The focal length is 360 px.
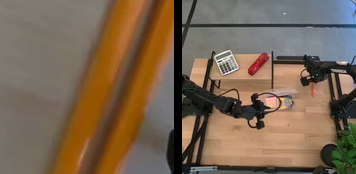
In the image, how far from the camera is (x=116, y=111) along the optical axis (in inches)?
4.63

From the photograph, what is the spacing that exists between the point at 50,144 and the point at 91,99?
20 millimetres

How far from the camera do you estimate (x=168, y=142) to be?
0.394 feet

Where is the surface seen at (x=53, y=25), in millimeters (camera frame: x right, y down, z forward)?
(-11, -19, 110)

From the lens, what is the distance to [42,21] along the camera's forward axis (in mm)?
109

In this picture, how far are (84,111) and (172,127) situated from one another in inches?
1.15

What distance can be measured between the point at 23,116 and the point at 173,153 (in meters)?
0.05

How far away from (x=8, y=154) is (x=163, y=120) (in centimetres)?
5.1

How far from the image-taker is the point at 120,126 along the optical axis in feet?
0.39

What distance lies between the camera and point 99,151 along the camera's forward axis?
0.391 feet

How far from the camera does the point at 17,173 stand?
11.8cm

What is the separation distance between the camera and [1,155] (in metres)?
0.12

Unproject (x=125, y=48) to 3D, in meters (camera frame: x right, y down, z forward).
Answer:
(0.011, -0.012, 0.113)

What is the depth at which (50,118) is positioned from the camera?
4.54 inches

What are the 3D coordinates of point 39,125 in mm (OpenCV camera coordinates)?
(-16, 12, 115)

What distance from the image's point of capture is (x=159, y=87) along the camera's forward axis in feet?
0.39
